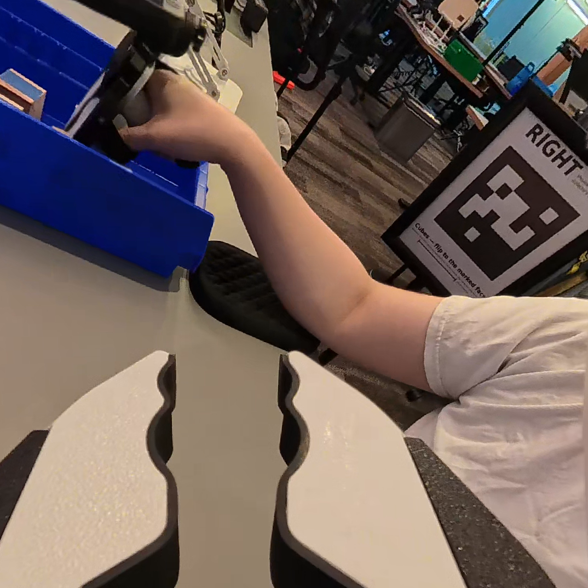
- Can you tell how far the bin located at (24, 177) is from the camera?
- Its depth is about 38.5 cm.
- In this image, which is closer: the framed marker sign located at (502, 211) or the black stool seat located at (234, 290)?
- The black stool seat is in front.
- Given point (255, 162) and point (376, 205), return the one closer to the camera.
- I'd say point (255, 162).
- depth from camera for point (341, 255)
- Around 53.4 cm.
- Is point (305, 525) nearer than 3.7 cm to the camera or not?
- no
